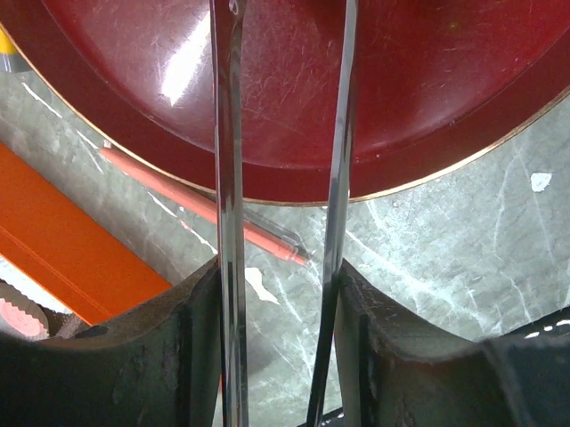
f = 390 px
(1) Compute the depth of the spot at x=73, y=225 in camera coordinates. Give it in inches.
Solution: 10.6 in.
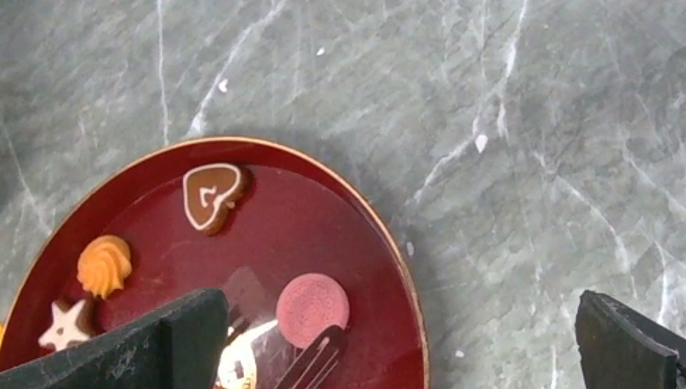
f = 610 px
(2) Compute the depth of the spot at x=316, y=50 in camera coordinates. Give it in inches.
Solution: 16.8 in.
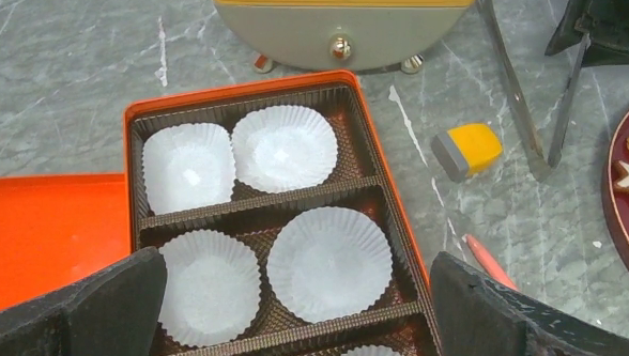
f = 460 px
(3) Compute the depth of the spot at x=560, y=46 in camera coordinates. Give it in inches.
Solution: 17.4 in.
